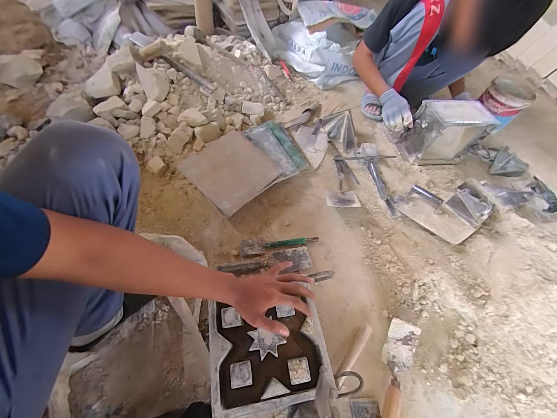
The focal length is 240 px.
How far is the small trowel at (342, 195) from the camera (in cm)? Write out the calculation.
Edge pixels: (335, 159), (354, 207)
Real size ≈ 18.6 cm
Size in the image = √((354 - 335)² + (207 - 159)²) = 52 px
Depth = focal length · real size / size in the image = 240 · 18.6 / 52 = 85.8 cm
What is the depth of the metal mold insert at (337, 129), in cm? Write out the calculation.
Edge pixels: (337, 112), (347, 154)
Real size ≈ 18.1 cm
Size in the image = √((347 - 337)² + (154 - 112)²) = 43 px
Depth = focal length · real size / size in the image = 240 · 18.1 / 43 = 101.0 cm
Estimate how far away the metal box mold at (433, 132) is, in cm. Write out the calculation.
Edge pixels: (383, 126), (497, 126)
Real size ≈ 43.3 cm
Size in the image = 497 - 383 = 114 px
Depth = focal length · real size / size in the image = 240 · 43.3 / 114 = 91.2 cm
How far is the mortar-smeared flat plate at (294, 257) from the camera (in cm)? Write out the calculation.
Edge pixels: (272, 262), (310, 255)
Real size ≈ 11.3 cm
Size in the image = √((310 - 272)² + (262 - 255)²) = 39 px
Depth = focal length · real size / size in the image = 240 · 11.3 / 39 = 69.5 cm
